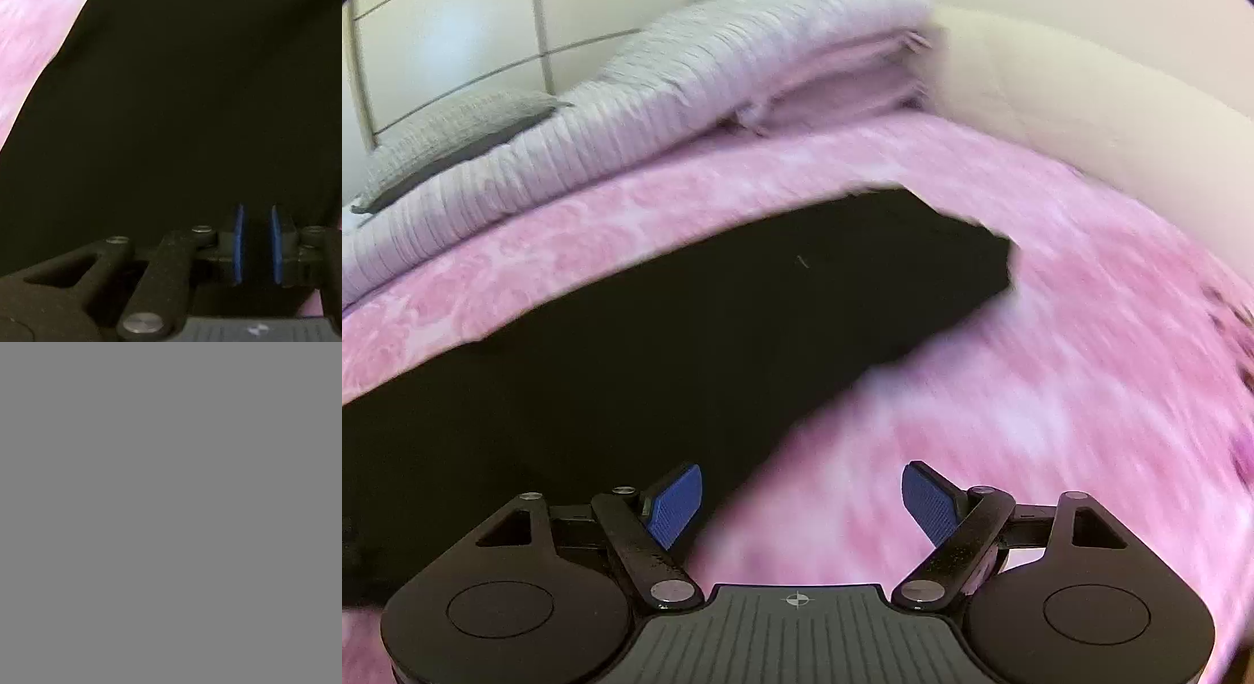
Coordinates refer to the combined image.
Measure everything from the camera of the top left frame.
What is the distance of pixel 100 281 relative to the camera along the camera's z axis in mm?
82

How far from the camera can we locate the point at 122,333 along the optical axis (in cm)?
6.5

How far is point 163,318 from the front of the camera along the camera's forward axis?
6.8 centimetres

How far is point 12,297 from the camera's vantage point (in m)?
0.072

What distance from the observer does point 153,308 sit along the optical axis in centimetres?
7.2

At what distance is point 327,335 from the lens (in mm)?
58

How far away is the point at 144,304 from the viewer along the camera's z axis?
73 millimetres

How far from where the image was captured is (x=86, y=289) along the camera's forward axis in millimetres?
78
